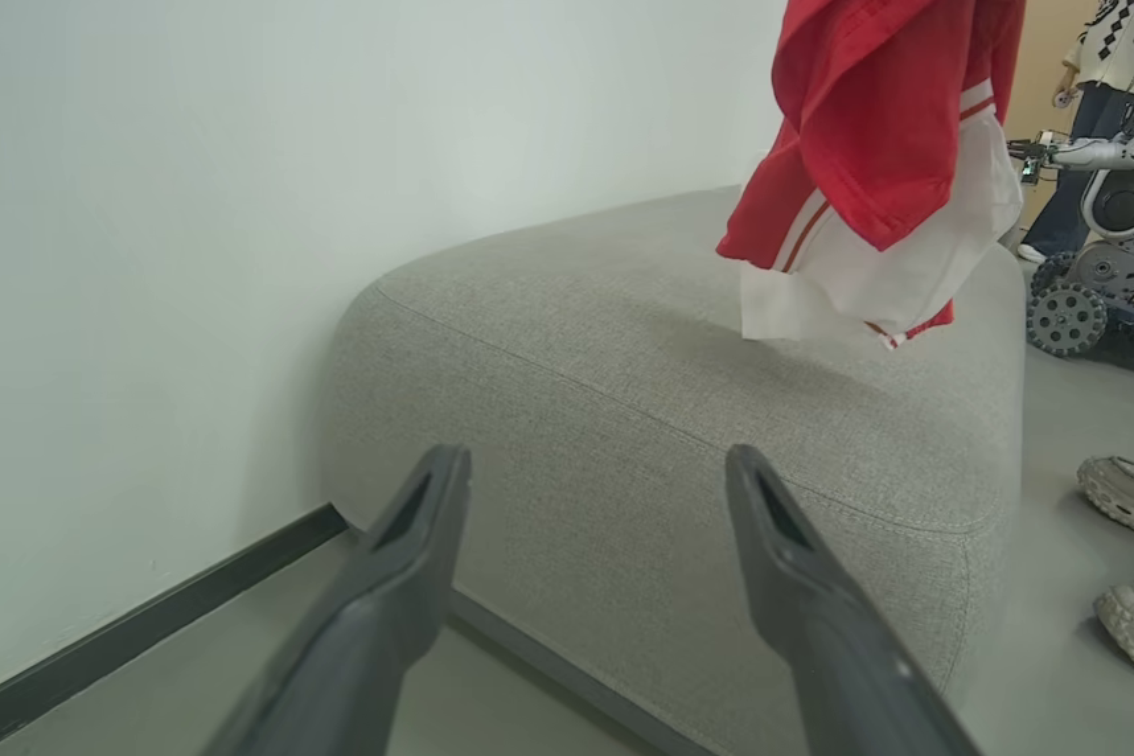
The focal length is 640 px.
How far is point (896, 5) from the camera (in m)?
0.25
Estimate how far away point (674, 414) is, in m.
0.42
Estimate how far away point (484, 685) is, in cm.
58.3
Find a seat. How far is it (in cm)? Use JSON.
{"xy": [641, 374], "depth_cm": 43.7}
